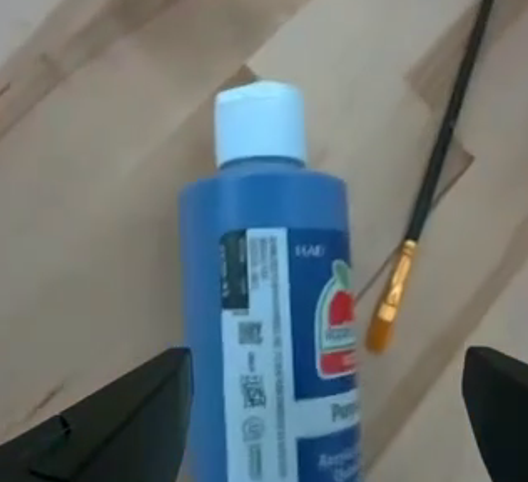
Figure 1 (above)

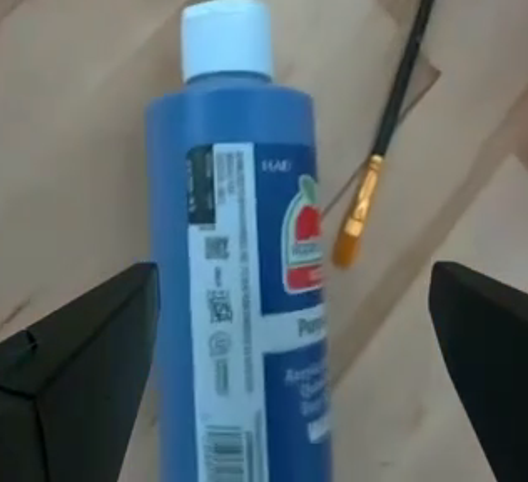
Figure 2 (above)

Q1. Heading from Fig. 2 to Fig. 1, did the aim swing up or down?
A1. up

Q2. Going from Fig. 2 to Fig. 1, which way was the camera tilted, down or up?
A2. up

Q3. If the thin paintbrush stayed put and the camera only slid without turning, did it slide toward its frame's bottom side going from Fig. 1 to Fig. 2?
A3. yes

